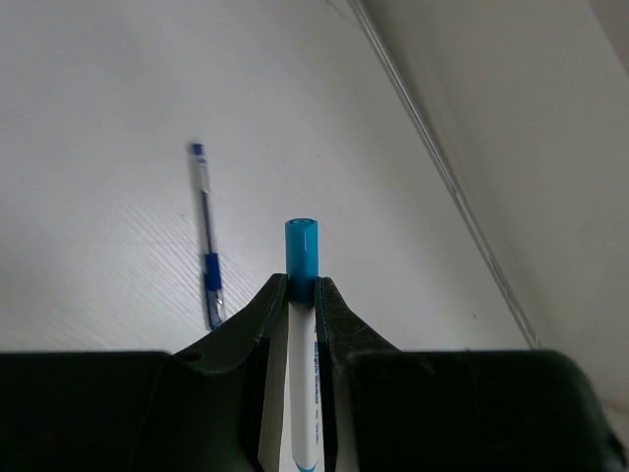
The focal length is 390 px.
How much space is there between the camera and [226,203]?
31.0 cm

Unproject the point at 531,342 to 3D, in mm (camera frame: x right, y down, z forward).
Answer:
(414, 196, 738)

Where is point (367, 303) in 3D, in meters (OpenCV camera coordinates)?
(0.055, 0.068, 0.422)

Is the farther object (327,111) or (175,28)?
(327,111)

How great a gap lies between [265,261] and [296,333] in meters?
0.189

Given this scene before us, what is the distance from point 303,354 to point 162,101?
219 millimetres

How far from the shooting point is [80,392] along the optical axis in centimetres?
3.2

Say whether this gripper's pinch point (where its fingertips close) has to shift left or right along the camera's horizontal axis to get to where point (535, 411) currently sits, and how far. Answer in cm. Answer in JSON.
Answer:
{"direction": "right", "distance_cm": 2.3}

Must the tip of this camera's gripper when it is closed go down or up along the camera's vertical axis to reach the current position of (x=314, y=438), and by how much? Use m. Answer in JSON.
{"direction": "down", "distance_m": 0.071}

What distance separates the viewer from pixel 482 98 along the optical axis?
1.473 ft

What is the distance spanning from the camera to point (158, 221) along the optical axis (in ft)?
0.899

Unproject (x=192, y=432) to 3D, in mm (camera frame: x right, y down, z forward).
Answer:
(-15, 23, 46)

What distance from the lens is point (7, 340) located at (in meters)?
0.218

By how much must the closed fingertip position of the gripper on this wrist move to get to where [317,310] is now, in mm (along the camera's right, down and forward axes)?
(6, 3, -42)

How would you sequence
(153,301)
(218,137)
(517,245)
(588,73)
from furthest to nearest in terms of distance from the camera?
(517,245), (588,73), (218,137), (153,301)

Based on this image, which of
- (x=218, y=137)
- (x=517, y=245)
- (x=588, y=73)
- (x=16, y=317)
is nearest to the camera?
(x=16, y=317)

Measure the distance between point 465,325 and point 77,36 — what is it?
1.818 feet

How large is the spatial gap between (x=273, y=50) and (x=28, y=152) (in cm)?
21.2

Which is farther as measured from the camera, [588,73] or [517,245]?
[517,245]

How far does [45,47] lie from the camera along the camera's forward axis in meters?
0.231

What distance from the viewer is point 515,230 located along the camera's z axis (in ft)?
1.909

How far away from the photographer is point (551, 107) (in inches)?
16.20

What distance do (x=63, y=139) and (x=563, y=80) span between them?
1.460 feet

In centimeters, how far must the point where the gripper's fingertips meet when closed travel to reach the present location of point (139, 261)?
16.5

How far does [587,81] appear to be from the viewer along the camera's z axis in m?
0.374

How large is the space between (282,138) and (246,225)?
3.49 inches

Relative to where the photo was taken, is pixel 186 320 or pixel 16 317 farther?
pixel 186 320
